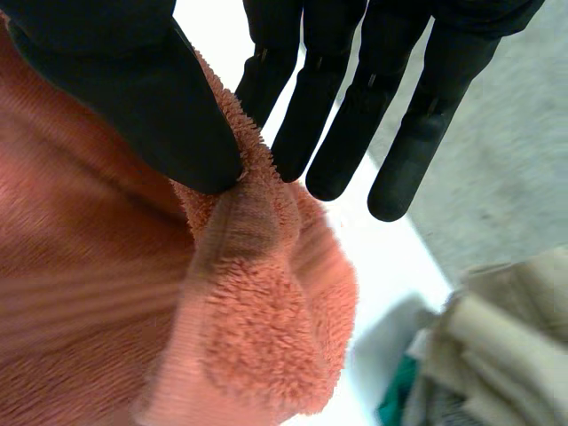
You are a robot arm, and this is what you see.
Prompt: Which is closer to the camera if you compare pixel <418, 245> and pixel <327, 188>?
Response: pixel <327, 188>

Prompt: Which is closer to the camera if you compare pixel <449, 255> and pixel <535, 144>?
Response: pixel <535, 144>

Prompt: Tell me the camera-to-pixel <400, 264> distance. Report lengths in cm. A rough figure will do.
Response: 46

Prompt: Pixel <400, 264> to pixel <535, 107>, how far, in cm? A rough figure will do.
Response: 32

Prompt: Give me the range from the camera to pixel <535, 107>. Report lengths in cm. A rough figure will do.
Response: 51

